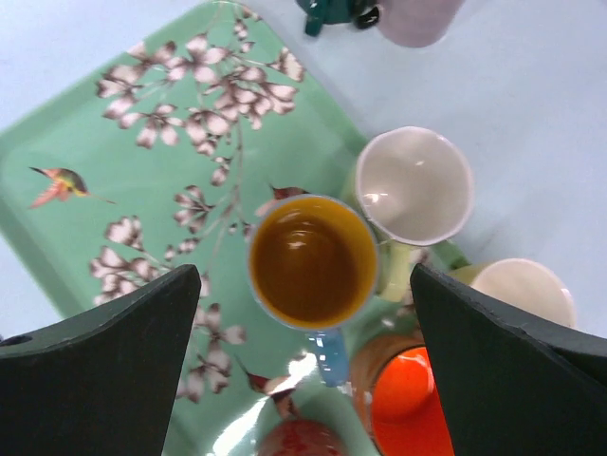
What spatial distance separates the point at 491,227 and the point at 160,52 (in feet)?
1.223

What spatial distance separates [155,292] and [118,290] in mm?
253

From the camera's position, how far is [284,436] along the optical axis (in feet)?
0.947

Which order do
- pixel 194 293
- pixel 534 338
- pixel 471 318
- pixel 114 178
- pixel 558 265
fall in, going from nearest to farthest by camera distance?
pixel 534 338
pixel 471 318
pixel 194 293
pixel 114 178
pixel 558 265

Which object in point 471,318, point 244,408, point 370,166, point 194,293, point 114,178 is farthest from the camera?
point 114,178

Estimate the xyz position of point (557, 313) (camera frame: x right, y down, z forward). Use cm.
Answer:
(18.1, 6.1, 26.7)

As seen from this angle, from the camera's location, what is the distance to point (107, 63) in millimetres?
364

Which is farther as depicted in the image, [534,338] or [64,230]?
[64,230]

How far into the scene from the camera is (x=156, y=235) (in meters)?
0.338

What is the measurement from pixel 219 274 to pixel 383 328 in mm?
158

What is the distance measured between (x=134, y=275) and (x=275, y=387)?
0.527ft

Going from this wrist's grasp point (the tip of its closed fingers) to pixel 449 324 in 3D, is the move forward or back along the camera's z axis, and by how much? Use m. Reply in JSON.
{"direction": "back", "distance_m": 0.036}

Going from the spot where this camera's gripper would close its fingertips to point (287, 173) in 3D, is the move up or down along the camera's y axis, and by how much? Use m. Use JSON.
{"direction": "up", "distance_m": 0.071}

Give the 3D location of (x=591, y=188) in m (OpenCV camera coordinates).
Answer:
(0.298, -0.044, 0.385)

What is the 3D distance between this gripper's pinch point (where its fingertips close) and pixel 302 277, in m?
0.189

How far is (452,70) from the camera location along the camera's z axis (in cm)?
39.4

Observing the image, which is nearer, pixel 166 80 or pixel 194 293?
pixel 194 293

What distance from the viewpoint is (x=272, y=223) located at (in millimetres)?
244

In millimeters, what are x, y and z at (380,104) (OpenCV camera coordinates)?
(75, -130, 381)

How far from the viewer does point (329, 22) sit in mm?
374

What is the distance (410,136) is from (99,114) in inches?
11.44

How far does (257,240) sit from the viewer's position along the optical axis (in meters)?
0.235

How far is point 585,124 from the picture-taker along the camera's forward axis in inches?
15.60

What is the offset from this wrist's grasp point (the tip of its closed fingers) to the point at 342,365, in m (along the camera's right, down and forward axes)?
(0.024, 0.070, 0.088)

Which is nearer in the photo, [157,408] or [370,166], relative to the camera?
[157,408]

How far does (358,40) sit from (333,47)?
28 mm

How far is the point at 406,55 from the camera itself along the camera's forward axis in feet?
1.287
